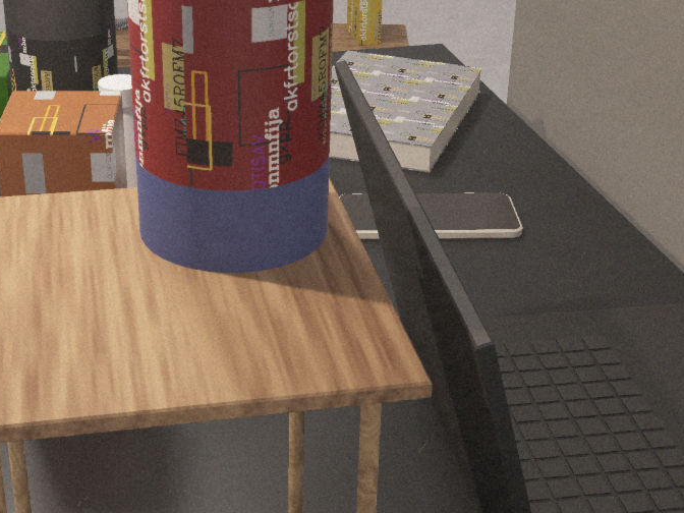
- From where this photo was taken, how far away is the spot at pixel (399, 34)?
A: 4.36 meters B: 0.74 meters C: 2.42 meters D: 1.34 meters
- C
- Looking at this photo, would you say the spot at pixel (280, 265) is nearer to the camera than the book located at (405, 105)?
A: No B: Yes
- B
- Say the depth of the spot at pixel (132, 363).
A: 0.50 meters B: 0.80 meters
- A
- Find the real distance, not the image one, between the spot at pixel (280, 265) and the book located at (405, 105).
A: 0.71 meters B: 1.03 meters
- A
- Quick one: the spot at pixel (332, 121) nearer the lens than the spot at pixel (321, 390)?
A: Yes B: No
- B
